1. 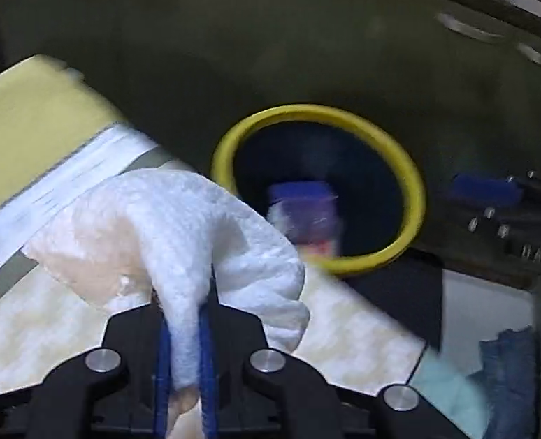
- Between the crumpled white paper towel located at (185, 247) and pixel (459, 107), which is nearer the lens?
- the crumpled white paper towel located at (185, 247)
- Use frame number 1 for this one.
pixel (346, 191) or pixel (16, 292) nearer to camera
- pixel (16, 292)
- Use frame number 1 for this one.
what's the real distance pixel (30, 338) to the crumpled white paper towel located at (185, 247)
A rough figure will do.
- approx. 22 cm
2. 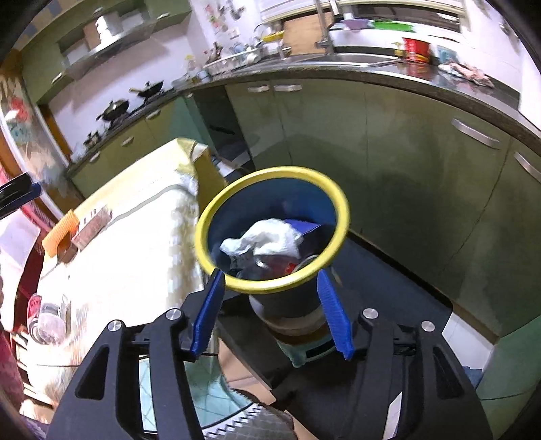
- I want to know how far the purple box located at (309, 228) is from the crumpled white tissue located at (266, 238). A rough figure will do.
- approx. 10 cm
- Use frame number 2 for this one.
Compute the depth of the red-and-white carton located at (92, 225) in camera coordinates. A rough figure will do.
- approx. 33 cm
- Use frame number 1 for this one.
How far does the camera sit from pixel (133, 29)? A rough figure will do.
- approx. 85 cm
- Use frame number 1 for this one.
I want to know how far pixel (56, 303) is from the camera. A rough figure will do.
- approx. 28 cm
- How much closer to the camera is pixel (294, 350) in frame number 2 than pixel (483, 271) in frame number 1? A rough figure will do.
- 75 cm
